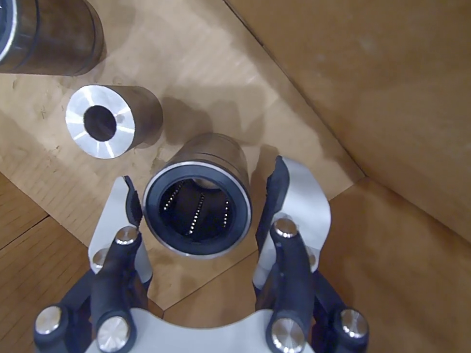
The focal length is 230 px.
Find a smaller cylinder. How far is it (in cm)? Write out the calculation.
Pixel: (108, 120)
Edge pixels: (112, 157), (115, 86)
Span in pixels = √((115 - 112)² + (157 - 86)²) = 71 px
True span ≈ 3.6 cm
Distance from the camera = focal length × true span / span in pixels = 230 × 3.6 / 71 = 11.7 cm
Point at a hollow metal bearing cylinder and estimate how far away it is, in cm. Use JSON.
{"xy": [28, 30], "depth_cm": 9.3}
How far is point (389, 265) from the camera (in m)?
0.102
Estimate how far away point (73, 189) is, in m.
0.189
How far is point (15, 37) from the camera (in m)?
0.089
